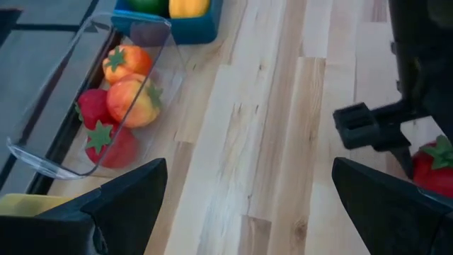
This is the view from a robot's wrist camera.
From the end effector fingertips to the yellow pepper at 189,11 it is 0.36 m.
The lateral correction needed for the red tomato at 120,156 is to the left.
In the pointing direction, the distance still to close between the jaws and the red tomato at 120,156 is 0.19 m.
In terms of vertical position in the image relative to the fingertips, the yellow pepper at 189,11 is further up.
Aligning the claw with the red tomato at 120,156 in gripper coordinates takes 0.16 m left and 0.09 m down.
